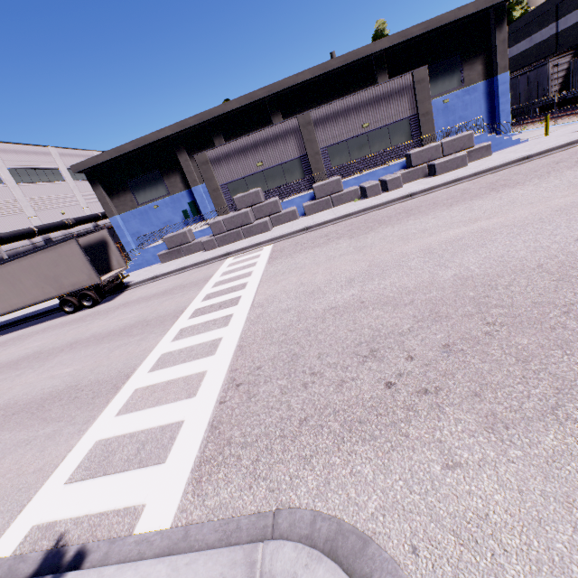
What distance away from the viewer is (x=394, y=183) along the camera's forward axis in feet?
60.4

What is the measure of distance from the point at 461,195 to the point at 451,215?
120 inches

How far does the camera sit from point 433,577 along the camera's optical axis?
239 centimetres

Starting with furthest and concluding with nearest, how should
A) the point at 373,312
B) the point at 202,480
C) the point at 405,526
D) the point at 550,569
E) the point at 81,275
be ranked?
the point at 81,275
the point at 373,312
the point at 202,480
the point at 405,526
the point at 550,569

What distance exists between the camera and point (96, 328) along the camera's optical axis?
498 inches

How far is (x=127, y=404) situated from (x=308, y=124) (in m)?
20.5

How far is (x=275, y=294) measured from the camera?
30.6 feet

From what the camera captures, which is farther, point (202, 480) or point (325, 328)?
point (325, 328)

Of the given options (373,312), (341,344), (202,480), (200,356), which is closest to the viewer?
(202,480)

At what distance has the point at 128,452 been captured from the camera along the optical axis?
491cm

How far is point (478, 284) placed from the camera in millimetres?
6090

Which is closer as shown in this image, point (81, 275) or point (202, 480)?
point (202, 480)

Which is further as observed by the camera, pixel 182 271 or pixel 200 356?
pixel 182 271

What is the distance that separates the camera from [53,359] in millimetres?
10602

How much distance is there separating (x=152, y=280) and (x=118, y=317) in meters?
5.65

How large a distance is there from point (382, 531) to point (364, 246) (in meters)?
9.30

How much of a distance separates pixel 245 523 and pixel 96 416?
4772 millimetres

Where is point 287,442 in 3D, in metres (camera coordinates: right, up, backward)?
(-0.02, -2.15, -4.04)

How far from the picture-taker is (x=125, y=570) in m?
2.93

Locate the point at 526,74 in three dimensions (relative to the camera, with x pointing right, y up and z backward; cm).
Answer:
(2526, 2276, -3067)

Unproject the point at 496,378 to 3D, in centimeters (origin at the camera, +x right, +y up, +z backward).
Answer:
(280, -121, -390)

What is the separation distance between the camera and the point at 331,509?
122 inches

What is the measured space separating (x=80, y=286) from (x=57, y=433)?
12510 millimetres
